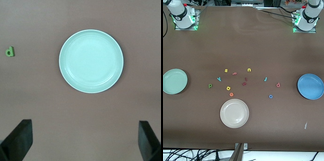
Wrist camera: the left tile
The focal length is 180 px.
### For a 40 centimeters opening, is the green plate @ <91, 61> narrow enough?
Yes

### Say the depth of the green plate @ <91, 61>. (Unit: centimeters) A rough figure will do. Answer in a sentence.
The green plate @ <91, 61> lies at roughly 57 centimeters from the camera.

